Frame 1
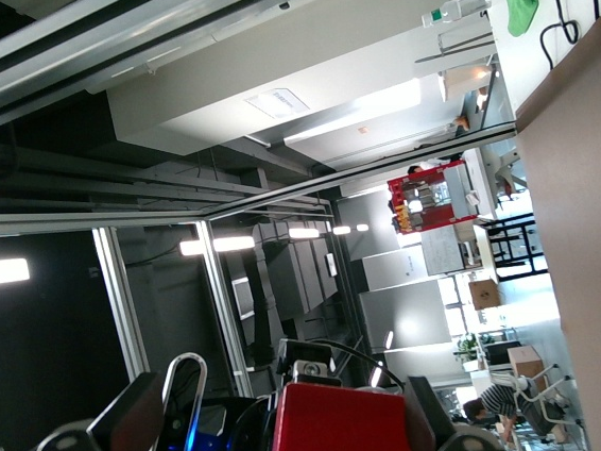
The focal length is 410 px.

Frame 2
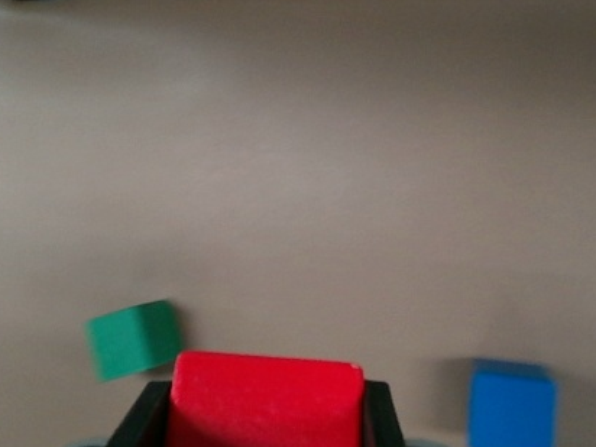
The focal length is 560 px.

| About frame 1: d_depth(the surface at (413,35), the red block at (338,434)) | 96.9 inches. |
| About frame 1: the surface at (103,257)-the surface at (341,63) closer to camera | The surface at (103,257). |
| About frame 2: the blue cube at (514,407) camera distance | 13.4 inches. |
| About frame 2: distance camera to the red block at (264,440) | 5.4 inches. |
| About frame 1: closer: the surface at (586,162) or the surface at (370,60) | The surface at (586,162). |
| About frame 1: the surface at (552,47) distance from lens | 33.4 inches. |
